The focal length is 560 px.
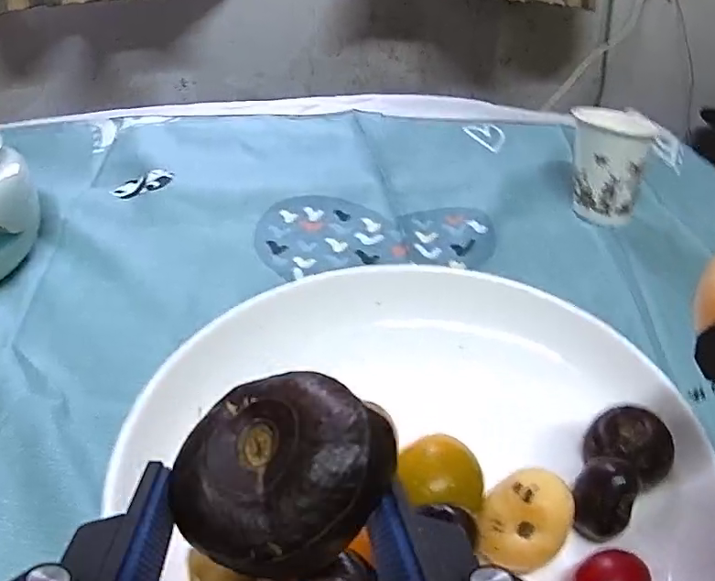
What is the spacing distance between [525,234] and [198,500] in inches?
13.68

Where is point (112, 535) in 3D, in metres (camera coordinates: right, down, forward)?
(-0.042, 0.042, 0.084)

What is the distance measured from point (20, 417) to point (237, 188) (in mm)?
243

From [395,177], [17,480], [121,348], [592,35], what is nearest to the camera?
[17,480]

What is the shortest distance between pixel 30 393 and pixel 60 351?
0.110 ft

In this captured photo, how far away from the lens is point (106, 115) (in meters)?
0.523

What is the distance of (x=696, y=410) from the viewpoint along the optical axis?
0.916 ft

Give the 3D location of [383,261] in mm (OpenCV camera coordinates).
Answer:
(17, -19, 362)

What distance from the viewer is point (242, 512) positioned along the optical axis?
98mm

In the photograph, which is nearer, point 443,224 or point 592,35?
point 443,224

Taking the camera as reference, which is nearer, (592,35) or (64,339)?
(64,339)

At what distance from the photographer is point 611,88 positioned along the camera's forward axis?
1087 mm

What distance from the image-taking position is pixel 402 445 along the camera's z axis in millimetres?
241

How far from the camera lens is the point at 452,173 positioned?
0.457 meters

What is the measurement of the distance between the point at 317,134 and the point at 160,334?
0.908 ft

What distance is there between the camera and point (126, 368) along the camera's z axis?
0.263 meters

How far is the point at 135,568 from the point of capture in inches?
3.05

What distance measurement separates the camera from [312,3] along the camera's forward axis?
91.6 cm

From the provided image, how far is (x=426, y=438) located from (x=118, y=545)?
0.459 feet

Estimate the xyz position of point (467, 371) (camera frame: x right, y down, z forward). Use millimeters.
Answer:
(56, 40, 277)

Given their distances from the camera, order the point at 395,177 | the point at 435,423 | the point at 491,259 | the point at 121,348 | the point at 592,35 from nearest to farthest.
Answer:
the point at 435,423
the point at 121,348
the point at 491,259
the point at 395,177
the point at 592,35

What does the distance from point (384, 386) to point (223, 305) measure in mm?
106

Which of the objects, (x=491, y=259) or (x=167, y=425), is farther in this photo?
(x=491, y=259)
